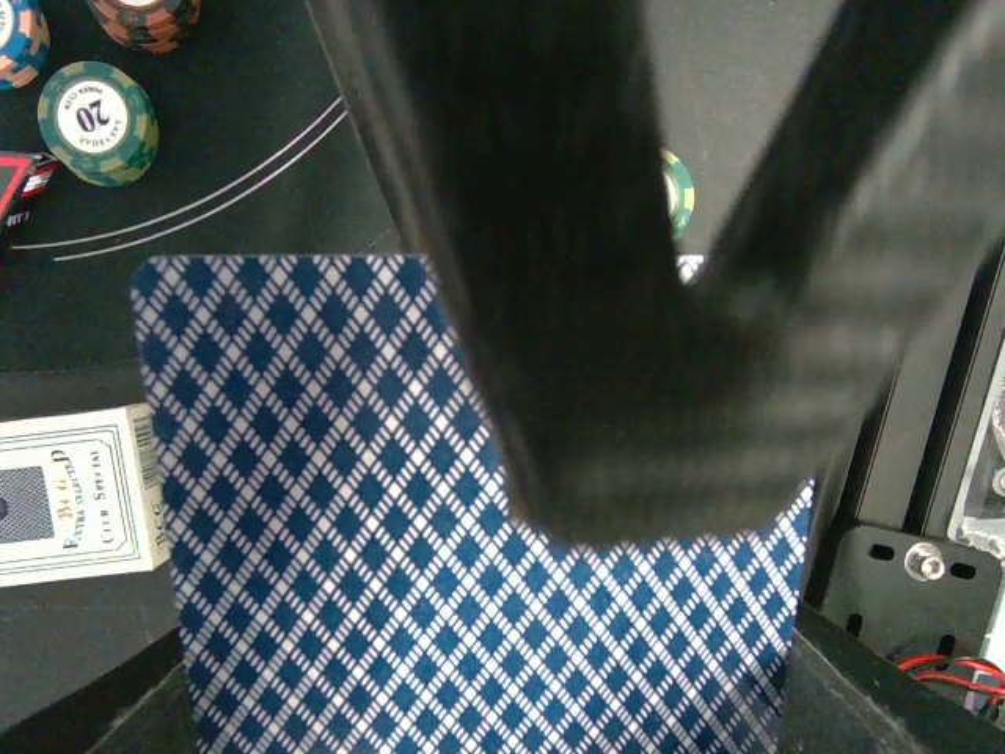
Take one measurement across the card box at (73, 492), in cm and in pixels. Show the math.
Actual size ≈ 6.3 cm
Opposite edges: (64, 416), (84, 576)
Size in the image = √((84 - 64)² + (576 - 416)²) = 161 px
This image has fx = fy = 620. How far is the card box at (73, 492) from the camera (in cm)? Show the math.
Depth = focal length × actual size / size in the image = 620 × 6.3 / 161 = 24.3 cm
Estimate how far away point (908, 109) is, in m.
0.028
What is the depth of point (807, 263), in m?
0.031
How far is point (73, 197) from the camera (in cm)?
24.3
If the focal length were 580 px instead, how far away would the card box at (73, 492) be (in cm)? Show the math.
Depth = focal length × actual size / size in the image = 580 × 6.3 / 161 = 22.7 cm
